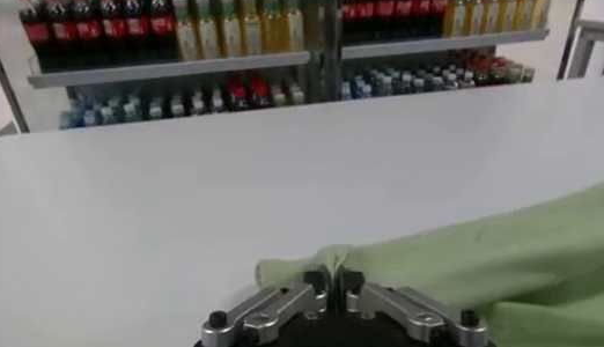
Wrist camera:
Distance from camera to the surface at (192, 29): does it exceed 8 ft?
Options: No | Yes
Answer: No
Give the depth of the surface at (441, 67) relative to the camera.
Options: 8.8 ft | 5.4 ft
Answer: 5.4 ft
distance from camera to the surface at (61, 75)?
Options: 13.8 ft | 2.1 ft | 7.4 ft | 4.0 ft
Answer: 4.0 ft
The surface at (411, 10): how much farther than the surface at (151, 161)?
Options: 31.2 ft | 3.0 ft | 14.3 ft | 6.6 ft
Answer: 3.0 ft
What's the camera depth reading for the surface at (53, 334)?
Options: 0.8 ft | 1.4 ft | 0.4 ft
Answer: 0.8 ft
What's the camera's distance to the surface at (568, 253)?
Options: 1.7 ft | 0.4 ft | 0.2 ft | 0.8 ft
Answer: 0.8 ft
